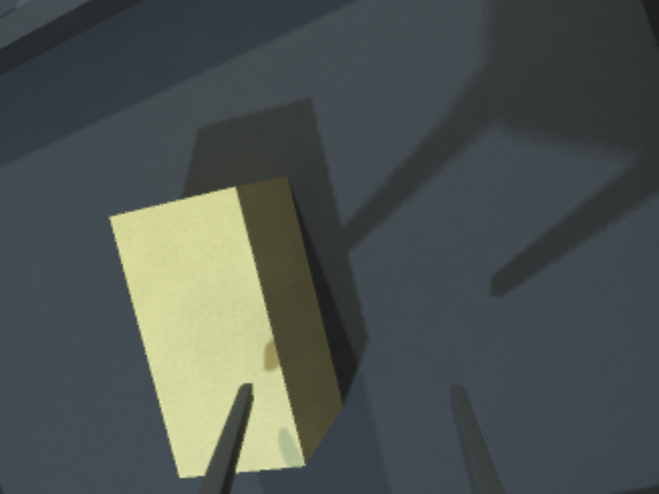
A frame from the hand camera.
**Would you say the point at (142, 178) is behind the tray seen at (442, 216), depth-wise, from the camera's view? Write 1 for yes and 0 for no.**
1

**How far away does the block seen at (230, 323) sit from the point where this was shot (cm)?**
12.9 cm

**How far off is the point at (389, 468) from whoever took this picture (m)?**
0.155 m

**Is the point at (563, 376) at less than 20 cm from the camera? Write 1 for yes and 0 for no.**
1

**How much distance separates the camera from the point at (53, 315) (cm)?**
17.7 cm

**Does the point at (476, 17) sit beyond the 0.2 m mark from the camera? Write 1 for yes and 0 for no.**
0

